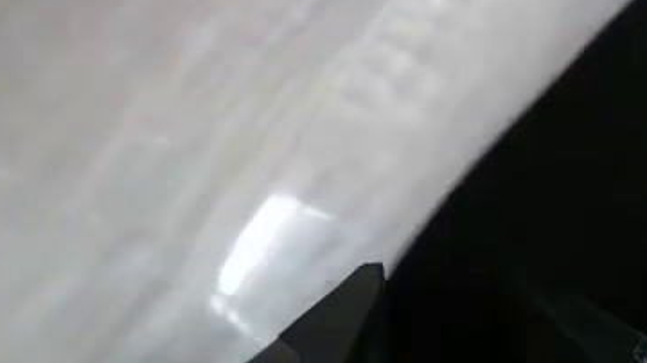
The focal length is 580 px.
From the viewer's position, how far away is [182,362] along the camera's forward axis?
0.122m

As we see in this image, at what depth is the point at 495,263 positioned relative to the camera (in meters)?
0.125

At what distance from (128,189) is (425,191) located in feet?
0.213

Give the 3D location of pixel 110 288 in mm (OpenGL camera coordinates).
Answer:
(-44, -22, -127)

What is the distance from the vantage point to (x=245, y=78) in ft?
0.450

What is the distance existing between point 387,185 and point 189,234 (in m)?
0.044

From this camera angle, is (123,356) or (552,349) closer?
(552,349)

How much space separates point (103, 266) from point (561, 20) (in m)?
0.120

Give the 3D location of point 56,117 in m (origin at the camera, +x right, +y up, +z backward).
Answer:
(-0.059, 0.014, -0.137)

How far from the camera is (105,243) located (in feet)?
0.423

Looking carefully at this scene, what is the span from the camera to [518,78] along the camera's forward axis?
0.135 meters

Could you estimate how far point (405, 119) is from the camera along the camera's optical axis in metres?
0.133

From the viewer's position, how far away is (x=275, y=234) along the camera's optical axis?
5.03 inches

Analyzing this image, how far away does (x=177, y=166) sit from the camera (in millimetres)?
133

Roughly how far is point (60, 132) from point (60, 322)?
4.2 centimetres

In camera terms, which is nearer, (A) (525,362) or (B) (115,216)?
(A) (525,362)

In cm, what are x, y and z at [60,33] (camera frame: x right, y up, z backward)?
(-6.0, 3.4, -14.2)

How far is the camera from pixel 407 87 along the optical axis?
135 millimetres

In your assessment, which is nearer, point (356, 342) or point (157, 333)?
point (356, 342)

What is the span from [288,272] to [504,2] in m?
0.083

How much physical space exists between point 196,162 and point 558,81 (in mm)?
87
